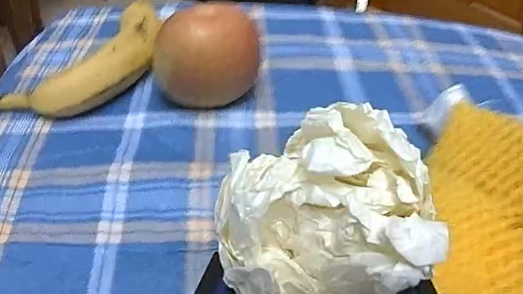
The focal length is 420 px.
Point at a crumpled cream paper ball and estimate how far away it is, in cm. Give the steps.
Position in the image: (327, 210)
Edge pixels: (221, 258), (427, 173)
Apparent size = sqrt((427 - 221)**2 + (258 - 173)**2) = 223 px
Physical size ~ 5.9 cm
Distance from the camera = focal length * physical size / apparent size = 420 * 5.9 / 223 = 11.1 cm
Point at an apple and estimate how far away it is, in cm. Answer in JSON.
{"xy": [205, 55], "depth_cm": 22.6}
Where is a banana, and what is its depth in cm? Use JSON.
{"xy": [91, 75], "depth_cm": 22.9}
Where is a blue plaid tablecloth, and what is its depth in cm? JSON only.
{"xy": [71, 251], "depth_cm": 17.3}
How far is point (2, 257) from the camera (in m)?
0.159
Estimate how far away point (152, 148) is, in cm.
23.0
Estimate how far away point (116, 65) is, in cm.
23.9
